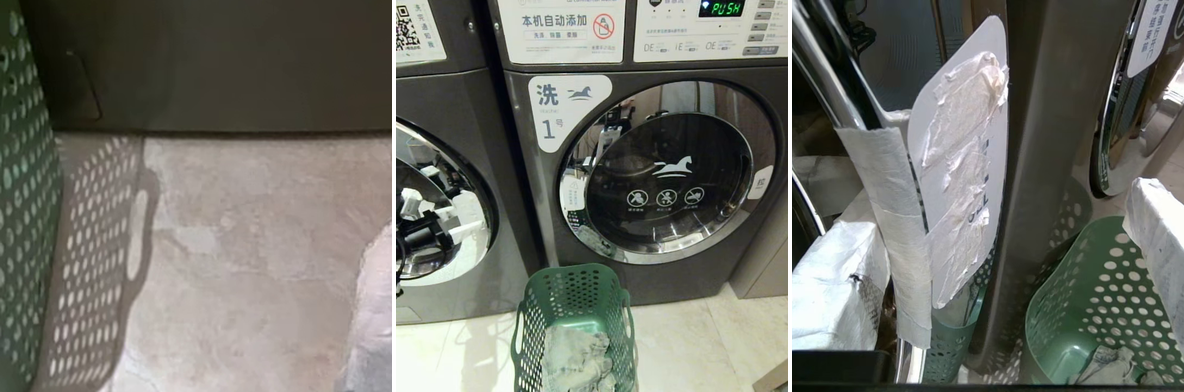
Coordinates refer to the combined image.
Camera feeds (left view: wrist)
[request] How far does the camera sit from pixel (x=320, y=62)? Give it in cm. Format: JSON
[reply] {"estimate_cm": 80.9}
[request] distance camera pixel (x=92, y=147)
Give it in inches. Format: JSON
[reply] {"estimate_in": 37.6}
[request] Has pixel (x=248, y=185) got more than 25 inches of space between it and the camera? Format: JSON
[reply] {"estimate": true}
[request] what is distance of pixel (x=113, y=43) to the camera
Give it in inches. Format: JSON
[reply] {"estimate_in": 32.4}
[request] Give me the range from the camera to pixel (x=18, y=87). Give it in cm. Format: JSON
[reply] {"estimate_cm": 72.9}
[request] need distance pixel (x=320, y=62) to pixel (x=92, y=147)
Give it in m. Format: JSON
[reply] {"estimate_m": 0.298}
